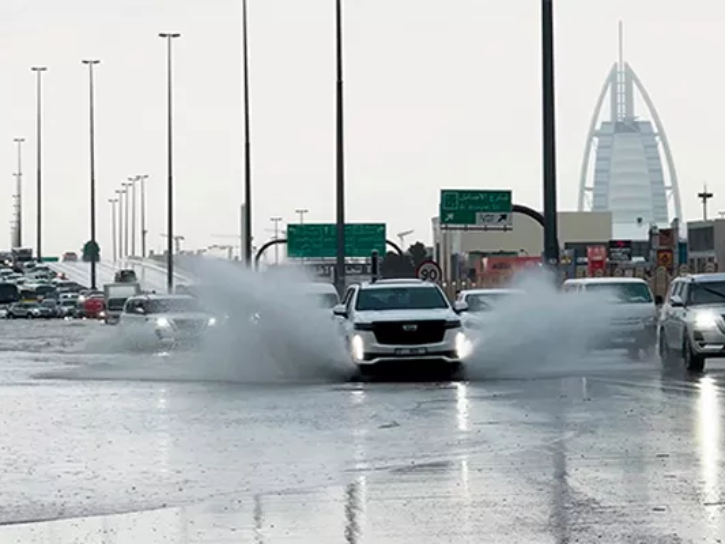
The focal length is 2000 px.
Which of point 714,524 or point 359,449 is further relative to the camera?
point 359,449

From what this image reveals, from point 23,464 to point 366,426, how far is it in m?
5.22

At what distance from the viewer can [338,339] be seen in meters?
35.6

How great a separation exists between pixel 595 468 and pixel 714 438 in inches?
121

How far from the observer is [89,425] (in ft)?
76.2

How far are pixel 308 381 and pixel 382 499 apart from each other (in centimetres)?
1864

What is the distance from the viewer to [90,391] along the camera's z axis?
30838 mm

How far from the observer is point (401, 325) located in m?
33.6

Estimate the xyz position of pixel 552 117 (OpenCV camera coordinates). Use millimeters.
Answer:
(3650, -2959, 38273)

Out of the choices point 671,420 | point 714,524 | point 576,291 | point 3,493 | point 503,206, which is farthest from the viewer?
point 503,206

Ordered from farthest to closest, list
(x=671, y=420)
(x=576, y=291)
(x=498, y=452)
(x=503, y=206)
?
(x=503, y=206) → (x=576, y=291) → (x=671, y=420) → (x=498, y=452)

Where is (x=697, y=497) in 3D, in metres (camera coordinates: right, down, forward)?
(2.45, 1.65, 14.62)

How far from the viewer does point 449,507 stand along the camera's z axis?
47.0ft

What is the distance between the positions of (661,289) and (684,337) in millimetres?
30464

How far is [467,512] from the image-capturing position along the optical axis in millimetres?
14076

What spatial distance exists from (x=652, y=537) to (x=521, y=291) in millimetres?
28202

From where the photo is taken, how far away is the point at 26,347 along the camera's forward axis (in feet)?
178

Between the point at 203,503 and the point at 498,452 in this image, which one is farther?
the point at 498,452

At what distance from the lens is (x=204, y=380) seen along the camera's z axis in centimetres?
3426

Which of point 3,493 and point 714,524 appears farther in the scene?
point 3,493

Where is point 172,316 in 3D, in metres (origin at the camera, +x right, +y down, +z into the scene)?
(-4.58, 1.06, 48.07)

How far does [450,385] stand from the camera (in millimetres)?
31106

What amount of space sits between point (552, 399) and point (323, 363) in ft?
31.8
